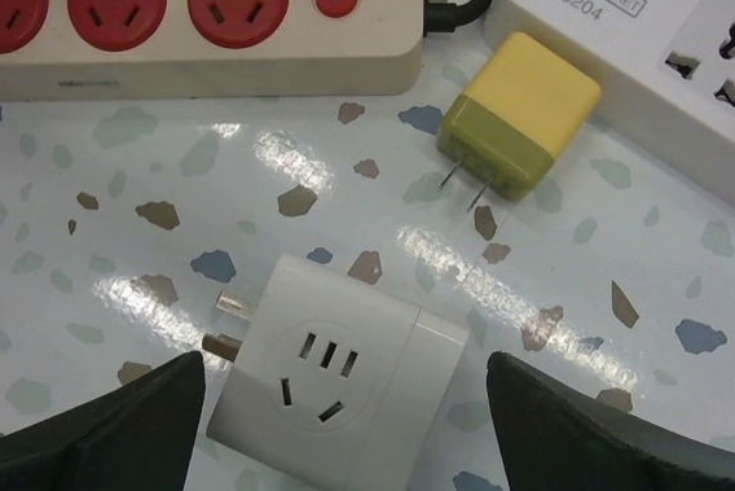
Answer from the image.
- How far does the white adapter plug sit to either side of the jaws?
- left: 0.003 meters
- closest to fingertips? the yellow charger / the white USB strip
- the yellow charger
